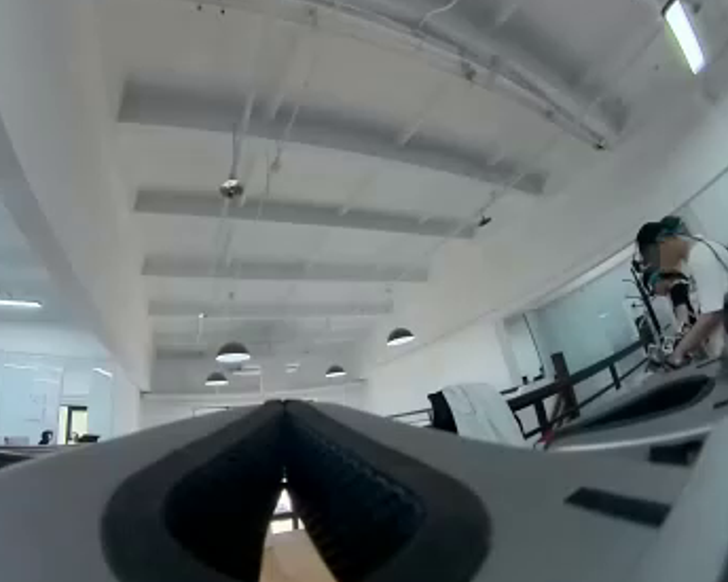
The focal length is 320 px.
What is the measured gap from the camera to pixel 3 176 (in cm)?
71.7

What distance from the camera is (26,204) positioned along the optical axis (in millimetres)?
887

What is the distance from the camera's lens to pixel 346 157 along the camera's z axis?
3.030 meters

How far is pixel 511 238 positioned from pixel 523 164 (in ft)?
5.187

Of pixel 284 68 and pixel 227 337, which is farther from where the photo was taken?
pixel 227 337

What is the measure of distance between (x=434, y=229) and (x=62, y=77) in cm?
492.1

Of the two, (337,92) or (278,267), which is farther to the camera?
(278,267)

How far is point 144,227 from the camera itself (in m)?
3.459

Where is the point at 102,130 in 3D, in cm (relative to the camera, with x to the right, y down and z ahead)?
(-188.3, -117.0, 163.7)

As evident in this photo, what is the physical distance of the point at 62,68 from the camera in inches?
33.44

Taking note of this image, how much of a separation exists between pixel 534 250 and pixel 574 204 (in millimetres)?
957

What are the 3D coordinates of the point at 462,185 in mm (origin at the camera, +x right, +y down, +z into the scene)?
(1374, -1389, 4258)

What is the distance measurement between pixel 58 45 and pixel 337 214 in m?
3.631

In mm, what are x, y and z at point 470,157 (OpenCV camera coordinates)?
(1362, -1575, 3759)

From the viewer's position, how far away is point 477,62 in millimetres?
2203

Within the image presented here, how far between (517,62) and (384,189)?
6.909ft

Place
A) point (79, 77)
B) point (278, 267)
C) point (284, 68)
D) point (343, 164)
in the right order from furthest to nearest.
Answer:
point (278, 267) > point (343, 164) > point (284, 68) > point (79, 77)

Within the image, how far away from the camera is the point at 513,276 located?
213.75 inches

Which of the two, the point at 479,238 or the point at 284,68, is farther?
the point at 479,238

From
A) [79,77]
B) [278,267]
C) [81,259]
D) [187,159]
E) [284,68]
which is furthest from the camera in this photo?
[278,267]

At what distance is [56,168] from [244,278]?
151.64 inches

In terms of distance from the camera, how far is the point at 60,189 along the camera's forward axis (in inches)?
44.46

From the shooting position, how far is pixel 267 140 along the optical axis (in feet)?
8.450
